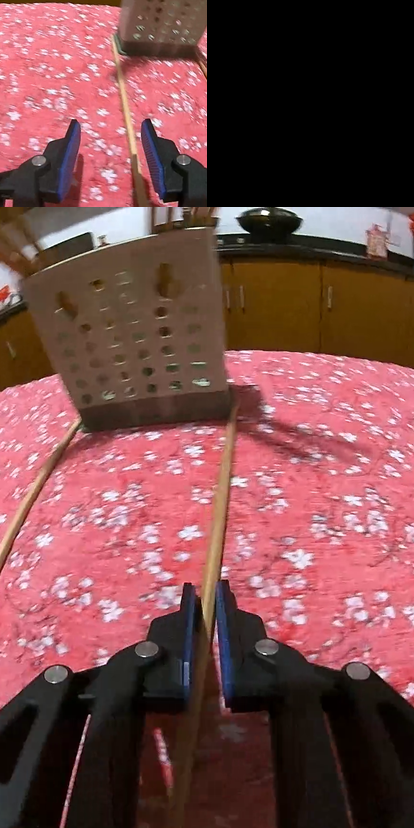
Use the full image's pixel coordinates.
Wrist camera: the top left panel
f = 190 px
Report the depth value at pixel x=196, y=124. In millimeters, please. 196
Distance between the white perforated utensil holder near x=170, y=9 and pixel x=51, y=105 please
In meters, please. 0.179
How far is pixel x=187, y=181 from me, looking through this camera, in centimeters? 7.0
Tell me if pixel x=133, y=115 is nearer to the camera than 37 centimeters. Yes
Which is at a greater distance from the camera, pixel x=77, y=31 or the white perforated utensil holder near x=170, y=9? pixel x=77, y=31
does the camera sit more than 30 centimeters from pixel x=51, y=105 No
